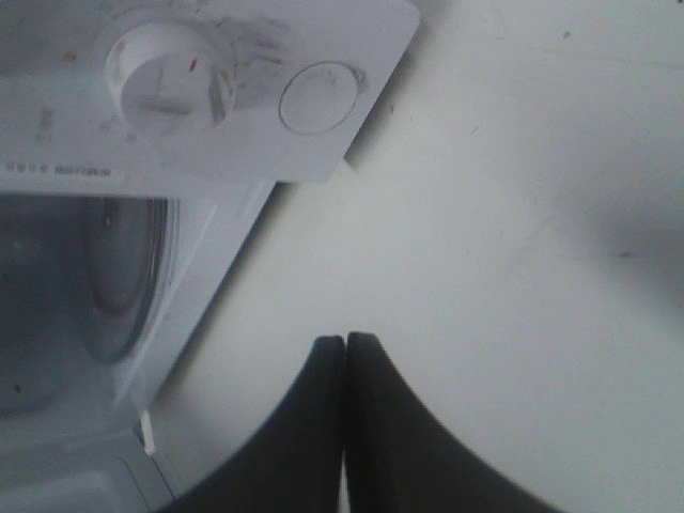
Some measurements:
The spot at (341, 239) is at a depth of 28.1 cm.
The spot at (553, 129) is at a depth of 18.9 cm.
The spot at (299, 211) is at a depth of 31.0 cm.
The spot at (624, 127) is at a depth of 17.0 cm.
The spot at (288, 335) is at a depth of 31.7 cm.
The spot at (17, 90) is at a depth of 16.1 cm.
